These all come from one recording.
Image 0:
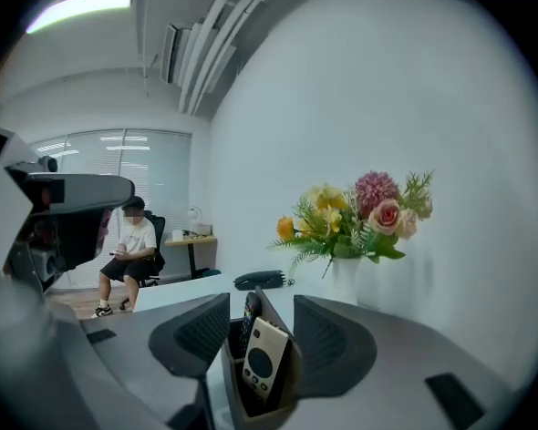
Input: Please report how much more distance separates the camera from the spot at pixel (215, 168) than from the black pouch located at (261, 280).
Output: 116.0cm
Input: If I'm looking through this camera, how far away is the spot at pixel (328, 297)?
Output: 23.7cm
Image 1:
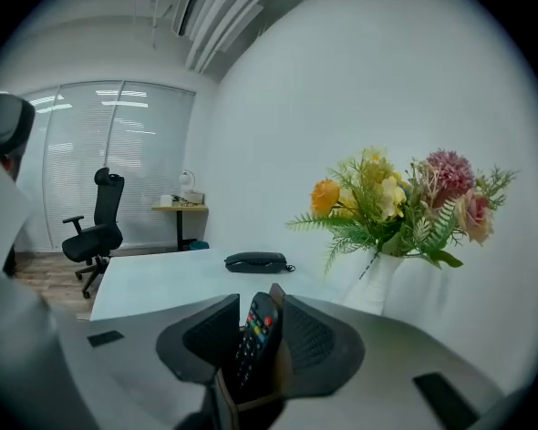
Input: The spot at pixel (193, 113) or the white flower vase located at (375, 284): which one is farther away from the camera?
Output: the spot at pixel (193, 113)
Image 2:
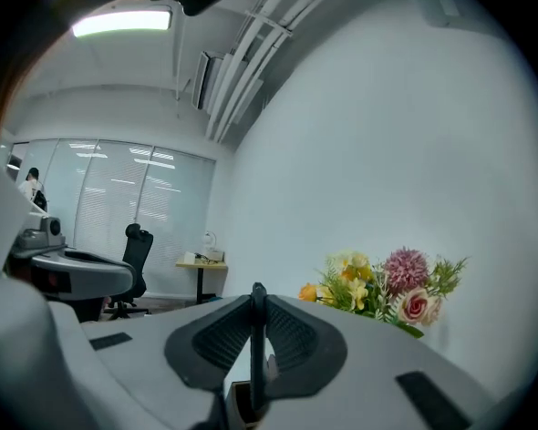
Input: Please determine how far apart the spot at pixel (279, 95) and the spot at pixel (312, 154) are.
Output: 104.2cm
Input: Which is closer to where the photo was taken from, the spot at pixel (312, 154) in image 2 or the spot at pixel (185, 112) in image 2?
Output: the spot at pixel (312, 154) in image 2
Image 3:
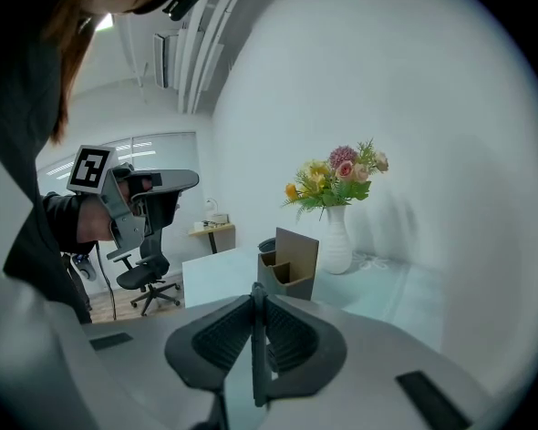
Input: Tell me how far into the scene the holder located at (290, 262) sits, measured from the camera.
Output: 28.4cm
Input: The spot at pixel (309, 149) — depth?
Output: 62.9cm
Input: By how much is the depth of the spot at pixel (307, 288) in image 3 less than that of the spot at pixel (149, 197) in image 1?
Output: 124.0cm
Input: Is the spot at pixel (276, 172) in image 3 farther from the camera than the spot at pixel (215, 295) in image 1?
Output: yes
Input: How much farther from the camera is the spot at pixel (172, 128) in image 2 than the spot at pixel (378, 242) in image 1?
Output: 167.4cm
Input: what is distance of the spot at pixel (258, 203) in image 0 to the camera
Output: 84.1cm
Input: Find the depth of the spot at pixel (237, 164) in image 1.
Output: 95.7cm
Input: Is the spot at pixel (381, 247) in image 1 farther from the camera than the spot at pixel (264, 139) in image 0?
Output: no
